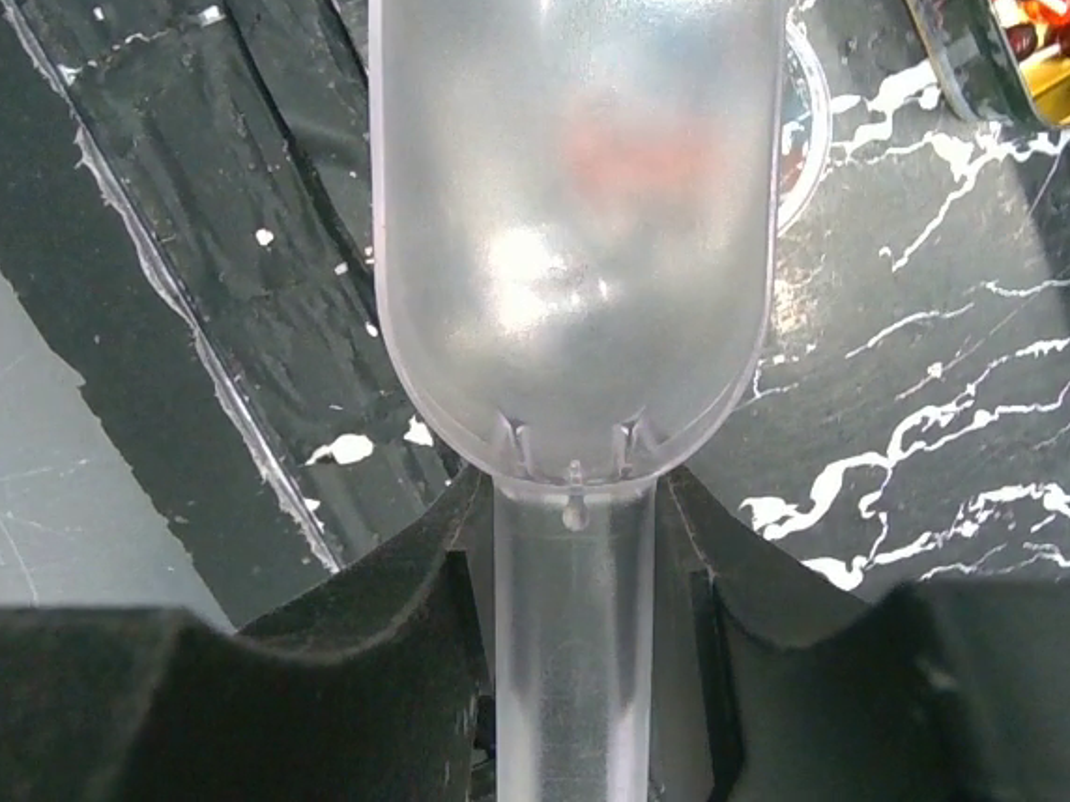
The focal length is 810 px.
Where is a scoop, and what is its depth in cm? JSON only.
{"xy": [578, 25], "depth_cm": 10.6}
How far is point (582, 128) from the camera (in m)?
0.11
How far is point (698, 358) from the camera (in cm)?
11.7
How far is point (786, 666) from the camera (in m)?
0.04
